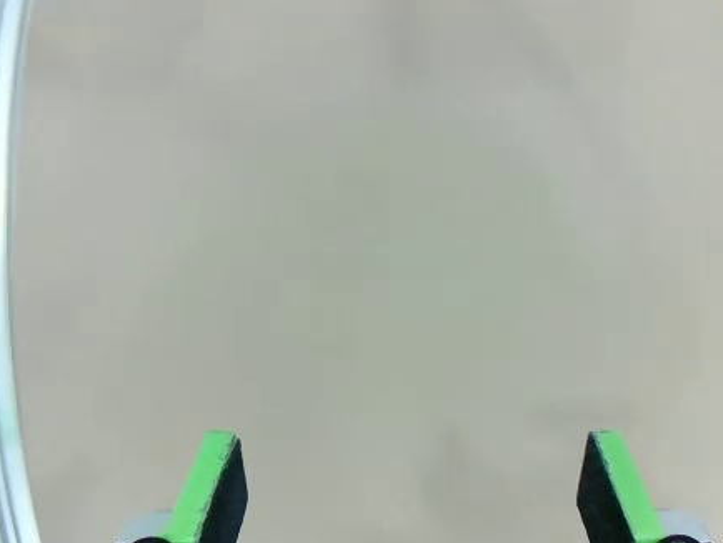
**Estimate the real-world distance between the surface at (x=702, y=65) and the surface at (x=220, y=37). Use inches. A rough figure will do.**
about 16in

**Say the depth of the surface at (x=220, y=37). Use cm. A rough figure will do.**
about 40cm

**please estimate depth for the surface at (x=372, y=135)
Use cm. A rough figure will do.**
about 41cm

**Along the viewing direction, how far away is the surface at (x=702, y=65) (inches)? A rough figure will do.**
about 17in

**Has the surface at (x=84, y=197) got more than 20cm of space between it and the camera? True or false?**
true

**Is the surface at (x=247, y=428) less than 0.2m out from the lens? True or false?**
false

